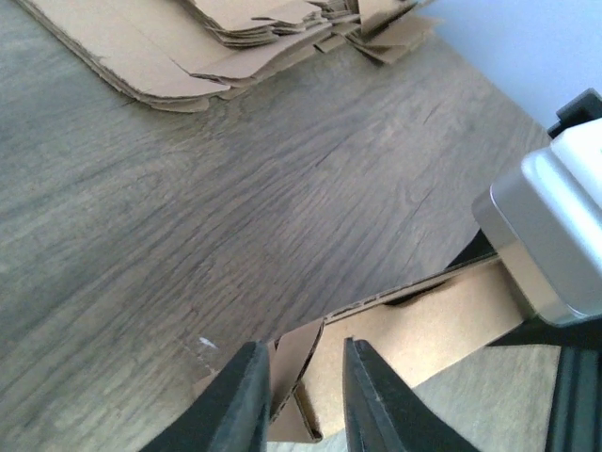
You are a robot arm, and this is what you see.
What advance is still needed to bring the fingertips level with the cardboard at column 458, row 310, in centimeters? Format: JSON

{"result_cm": 4.8}

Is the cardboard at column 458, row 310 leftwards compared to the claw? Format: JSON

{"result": false}

